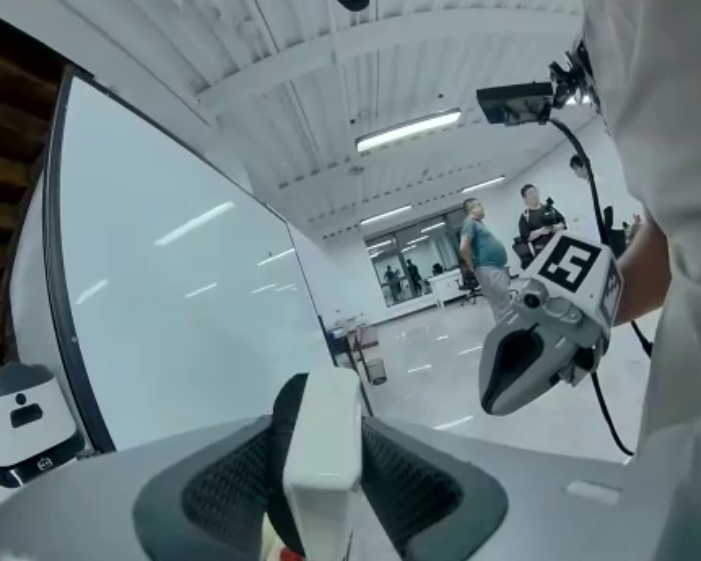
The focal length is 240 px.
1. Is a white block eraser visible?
Yes
